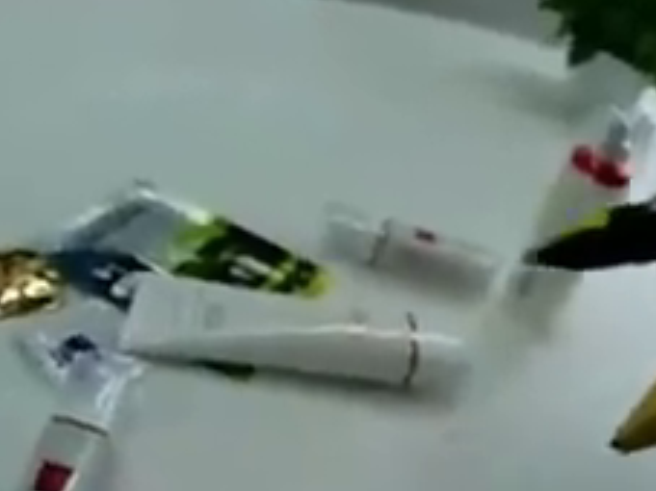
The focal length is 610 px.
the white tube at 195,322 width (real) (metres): 0.04
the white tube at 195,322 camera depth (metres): 0.31
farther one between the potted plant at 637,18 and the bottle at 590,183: potted plant
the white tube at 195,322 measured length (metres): 0.19
